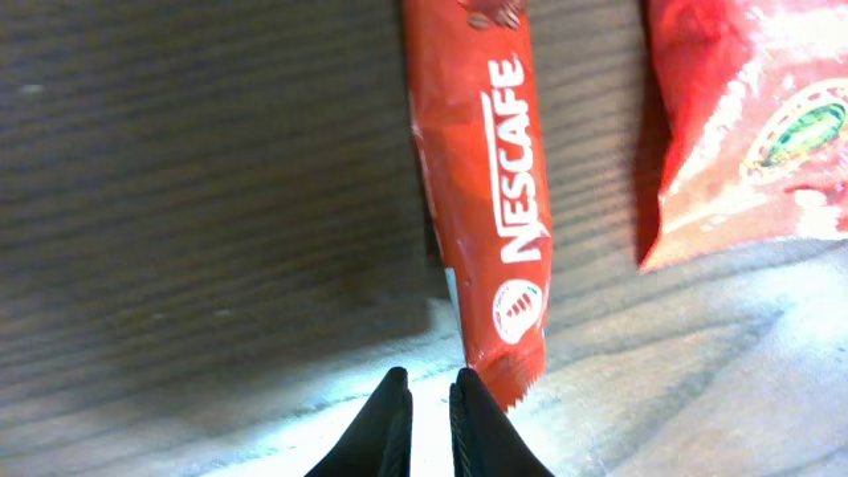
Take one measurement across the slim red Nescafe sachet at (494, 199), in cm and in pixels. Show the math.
Physical span ~ 2.7 cm
Endpoints: (430, 207), (548, 193)
Apparent span = sqrt((548 - 430)**2 + (207 - 193)**2) = 119 px
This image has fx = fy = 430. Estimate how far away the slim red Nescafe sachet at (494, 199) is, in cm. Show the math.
Depth = focal length * physical span / apparent span = 430 * 2.7 / 119 = 9.8 cm
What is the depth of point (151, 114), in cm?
9.1
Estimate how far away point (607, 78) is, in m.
0.12
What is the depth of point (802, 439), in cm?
15.4
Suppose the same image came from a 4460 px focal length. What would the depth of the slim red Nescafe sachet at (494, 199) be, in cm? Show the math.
Depth = focal length * physical span / apparent span = 4460 * 2.7 / 119 = 101.2 cm
